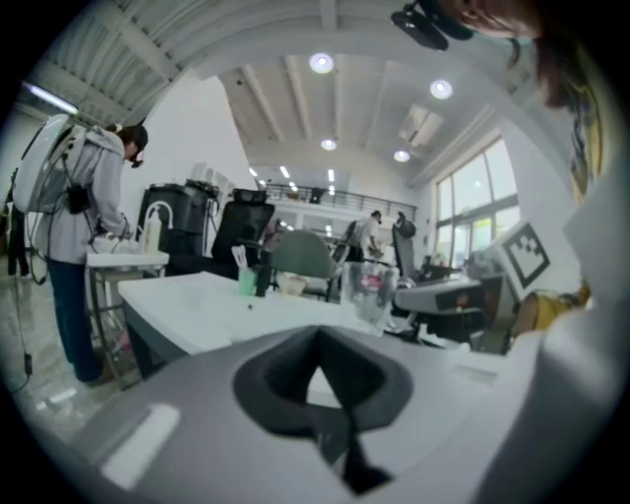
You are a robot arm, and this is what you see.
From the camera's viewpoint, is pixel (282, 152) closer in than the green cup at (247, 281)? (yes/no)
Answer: No.
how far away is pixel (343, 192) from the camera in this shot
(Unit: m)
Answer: Approximately 6.186 meters.
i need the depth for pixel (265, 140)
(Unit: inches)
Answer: Approximately 243.2 inches.
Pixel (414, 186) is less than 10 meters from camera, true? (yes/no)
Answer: Yes.
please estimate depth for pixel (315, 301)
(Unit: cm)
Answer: Approximately 57.5 centimeters.
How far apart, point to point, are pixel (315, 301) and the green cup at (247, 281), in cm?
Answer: Approximately 27.2 centimeters.
